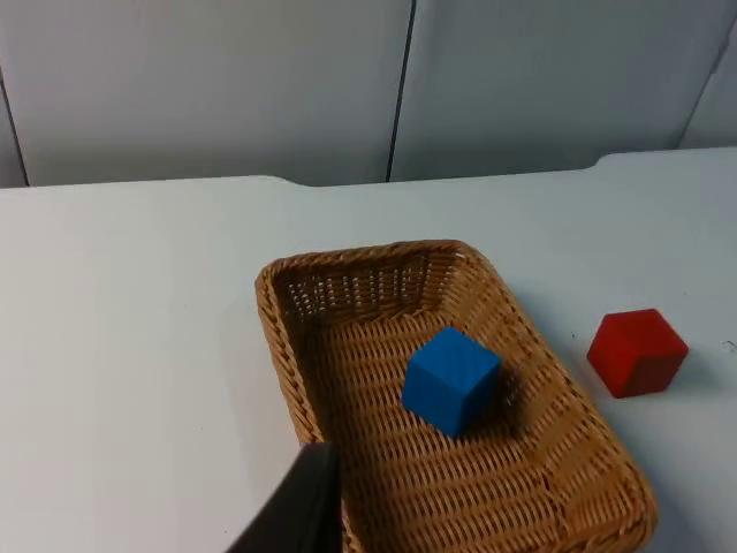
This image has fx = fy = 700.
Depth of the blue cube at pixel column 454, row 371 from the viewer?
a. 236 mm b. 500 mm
b
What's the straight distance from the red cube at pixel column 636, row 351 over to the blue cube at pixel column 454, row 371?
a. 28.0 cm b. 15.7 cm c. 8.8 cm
b
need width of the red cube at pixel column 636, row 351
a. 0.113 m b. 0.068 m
b
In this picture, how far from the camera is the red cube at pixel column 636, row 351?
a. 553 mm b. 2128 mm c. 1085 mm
a
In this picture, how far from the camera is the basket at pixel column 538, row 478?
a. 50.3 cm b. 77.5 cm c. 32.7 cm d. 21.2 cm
a
